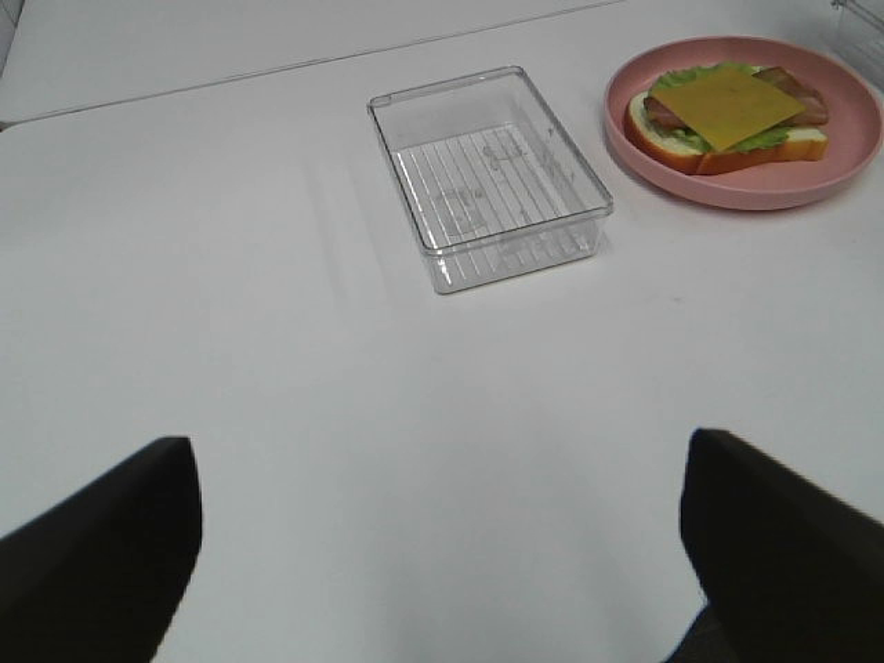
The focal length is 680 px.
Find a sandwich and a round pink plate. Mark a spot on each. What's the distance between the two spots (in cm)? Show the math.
Sandwich: pixel (720, 118), depth ~ 53.3 cm
Round pink plate: pixel (771, 185), depth ~ 52.0 cm
Gap in the image plane ~ 6.4 cm
Depth gap = 53.3 - 52.0 = 1.3 cm
Distance = sqrt(gap in the image plane**2 + depth gap**2) = sqrt(6.4**2 + 1.3**2) = 6.5 cm
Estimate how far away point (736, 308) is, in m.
0.45
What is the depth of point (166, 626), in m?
0.11
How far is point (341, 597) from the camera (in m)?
0.34
